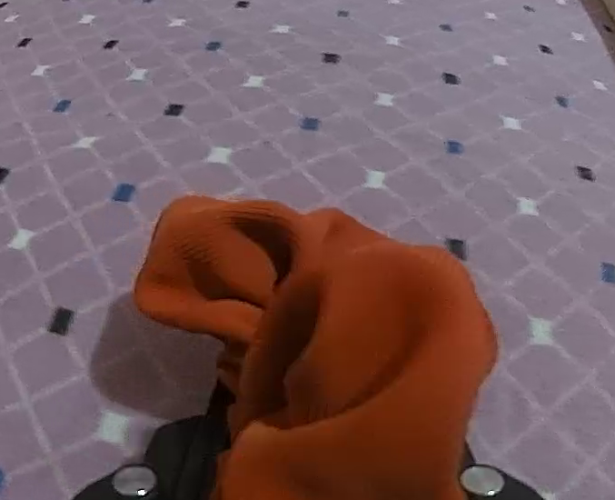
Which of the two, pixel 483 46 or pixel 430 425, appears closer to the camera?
pixel 430 425

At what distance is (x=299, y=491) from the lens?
0.066 m

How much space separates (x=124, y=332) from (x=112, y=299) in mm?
12

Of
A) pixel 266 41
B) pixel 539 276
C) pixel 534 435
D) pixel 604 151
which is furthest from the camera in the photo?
pixel 266 41

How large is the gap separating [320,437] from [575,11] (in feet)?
1.113

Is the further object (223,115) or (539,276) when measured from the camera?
(223,115)

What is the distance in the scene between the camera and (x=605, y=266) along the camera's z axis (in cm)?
16.8

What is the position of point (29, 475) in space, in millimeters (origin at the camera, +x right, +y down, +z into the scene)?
(-69, 57, 119)

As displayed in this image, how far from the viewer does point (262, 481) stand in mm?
67

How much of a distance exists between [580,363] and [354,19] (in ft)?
0.662

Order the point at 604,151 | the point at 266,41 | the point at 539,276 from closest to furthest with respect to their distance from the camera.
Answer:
the point at 539,276 → the point at 604,151 → the point at 266,41

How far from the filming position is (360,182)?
189 millimetres

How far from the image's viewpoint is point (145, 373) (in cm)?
13.9

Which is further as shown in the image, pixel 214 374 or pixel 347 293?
pixel 214 374

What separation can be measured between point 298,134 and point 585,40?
19.5 cm

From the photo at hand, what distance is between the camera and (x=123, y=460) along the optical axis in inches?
4.89

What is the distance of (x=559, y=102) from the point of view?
23.1 centimetres

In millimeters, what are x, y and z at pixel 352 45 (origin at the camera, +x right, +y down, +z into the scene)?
(21, -96, 251)

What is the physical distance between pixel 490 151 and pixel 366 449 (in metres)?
0.163

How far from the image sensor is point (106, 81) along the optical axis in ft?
0.745

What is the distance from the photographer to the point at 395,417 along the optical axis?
0.217ft

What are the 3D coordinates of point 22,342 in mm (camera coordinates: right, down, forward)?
(-81, 27, 143)

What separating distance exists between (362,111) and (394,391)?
164 millimetres
